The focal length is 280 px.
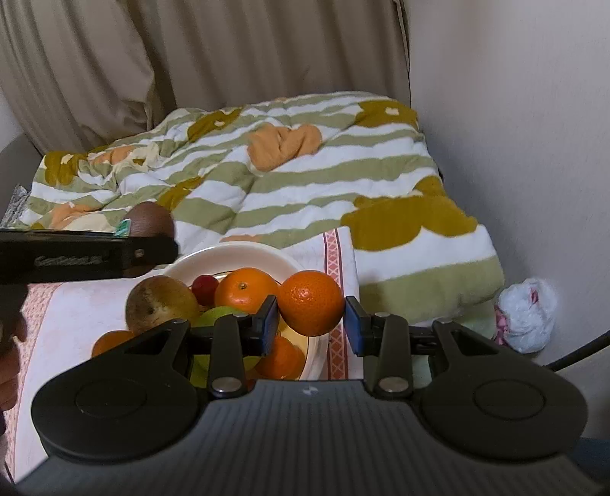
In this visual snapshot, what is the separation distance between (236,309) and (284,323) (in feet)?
0.153

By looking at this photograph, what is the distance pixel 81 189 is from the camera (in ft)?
2.707

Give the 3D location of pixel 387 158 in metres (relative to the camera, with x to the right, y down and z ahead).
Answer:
(0.195, -0.197, 0.674)

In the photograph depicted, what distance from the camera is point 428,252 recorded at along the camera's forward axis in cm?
38.4

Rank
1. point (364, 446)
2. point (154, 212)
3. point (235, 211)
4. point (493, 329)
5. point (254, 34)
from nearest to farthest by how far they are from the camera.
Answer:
point (364, 446) → point (154, 212) → point (493, 329) → point (235, 211) → point (254, 34)

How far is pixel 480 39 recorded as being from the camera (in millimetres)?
463

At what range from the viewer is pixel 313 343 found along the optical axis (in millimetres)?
213

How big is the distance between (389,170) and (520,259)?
1.289ft

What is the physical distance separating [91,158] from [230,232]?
0.874 meters

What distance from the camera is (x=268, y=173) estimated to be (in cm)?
75.2

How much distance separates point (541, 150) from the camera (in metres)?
0.400

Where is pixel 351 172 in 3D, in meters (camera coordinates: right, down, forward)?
(0.104, -0.159, 0.678)

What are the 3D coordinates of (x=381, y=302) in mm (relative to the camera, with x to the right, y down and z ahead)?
(104, 92, 391)

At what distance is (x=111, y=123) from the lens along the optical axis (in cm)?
108.6

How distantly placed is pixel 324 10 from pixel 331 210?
965 millimetres

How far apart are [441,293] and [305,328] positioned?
306mm

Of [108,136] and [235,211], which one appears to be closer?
[235,211]

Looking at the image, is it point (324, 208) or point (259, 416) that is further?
point (324, 208)

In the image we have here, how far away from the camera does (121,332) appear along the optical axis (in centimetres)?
18.4

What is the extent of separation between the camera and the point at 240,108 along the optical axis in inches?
43.08

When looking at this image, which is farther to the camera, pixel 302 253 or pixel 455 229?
pixel 455 229

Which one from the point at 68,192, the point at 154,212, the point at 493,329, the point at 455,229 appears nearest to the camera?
the point at 154,212

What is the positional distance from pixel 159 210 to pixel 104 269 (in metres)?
0.090
